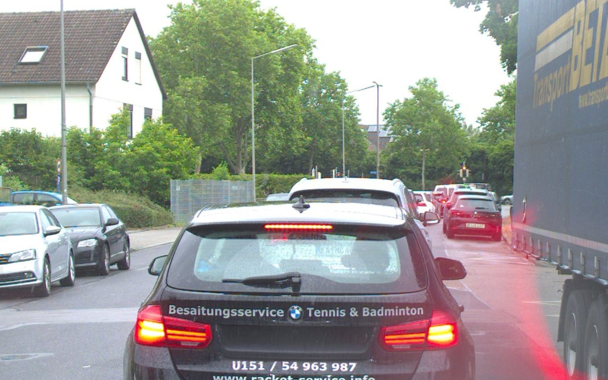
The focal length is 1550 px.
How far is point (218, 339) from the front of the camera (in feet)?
23.3

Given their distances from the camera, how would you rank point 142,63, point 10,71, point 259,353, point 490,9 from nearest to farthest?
point 259,353 < point 490,9 < point 10,71 < point 142,63

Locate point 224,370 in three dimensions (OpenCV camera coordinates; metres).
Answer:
(-0.36, 0.81, 7.02)

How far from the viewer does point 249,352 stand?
6.71 metres

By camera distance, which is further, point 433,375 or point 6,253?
point 6,253

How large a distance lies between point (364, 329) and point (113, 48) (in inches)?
2584

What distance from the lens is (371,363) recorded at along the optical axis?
7037 millimetres

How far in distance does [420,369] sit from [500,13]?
33.4 metres

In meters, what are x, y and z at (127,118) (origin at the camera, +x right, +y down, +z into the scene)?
(-7.63, -3.09, 66.91)

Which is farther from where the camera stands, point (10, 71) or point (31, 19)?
point (31, 19)

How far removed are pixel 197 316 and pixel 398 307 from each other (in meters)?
0.93

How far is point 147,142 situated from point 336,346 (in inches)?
2332

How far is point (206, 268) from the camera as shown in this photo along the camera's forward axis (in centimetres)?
881

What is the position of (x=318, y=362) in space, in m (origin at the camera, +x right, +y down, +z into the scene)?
(0.07, 0.78, 7.09)

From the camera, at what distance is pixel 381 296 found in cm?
708

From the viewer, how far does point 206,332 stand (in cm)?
705

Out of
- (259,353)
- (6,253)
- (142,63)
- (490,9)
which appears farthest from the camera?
(142,63)

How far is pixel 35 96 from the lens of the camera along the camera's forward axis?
230 feet

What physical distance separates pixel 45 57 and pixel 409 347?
65401 millimetres

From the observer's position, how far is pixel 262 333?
709 centimetres

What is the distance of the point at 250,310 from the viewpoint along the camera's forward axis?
7040 millimetres

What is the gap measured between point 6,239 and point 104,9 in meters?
53.5

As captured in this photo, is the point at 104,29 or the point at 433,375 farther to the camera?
the point at 104,29
